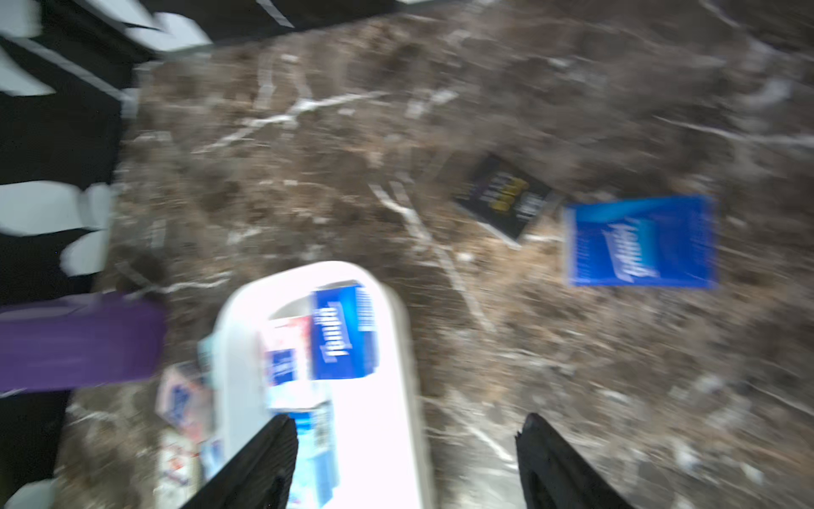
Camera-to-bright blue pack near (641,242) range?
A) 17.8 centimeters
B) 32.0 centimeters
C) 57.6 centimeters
A
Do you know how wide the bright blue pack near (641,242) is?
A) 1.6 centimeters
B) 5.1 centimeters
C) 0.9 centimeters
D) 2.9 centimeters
B
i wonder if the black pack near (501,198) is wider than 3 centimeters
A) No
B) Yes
B
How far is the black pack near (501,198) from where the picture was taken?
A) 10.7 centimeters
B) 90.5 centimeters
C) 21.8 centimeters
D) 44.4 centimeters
C
